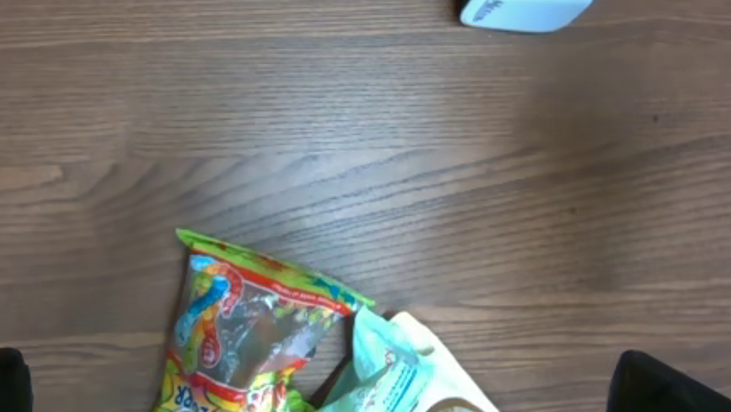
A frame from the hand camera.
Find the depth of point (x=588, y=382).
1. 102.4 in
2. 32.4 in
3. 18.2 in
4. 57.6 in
3. 18.2 in
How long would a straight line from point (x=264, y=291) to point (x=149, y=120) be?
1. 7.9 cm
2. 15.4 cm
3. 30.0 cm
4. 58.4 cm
2. 15.4 cm
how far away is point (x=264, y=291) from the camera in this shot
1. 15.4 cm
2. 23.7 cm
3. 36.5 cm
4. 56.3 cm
3. 36.5 cm
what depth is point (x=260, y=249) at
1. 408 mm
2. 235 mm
1. 408 mm
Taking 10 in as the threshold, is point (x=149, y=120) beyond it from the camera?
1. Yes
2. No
1. Yes
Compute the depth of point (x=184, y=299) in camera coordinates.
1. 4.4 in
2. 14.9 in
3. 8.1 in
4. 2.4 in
2. 14.9 in
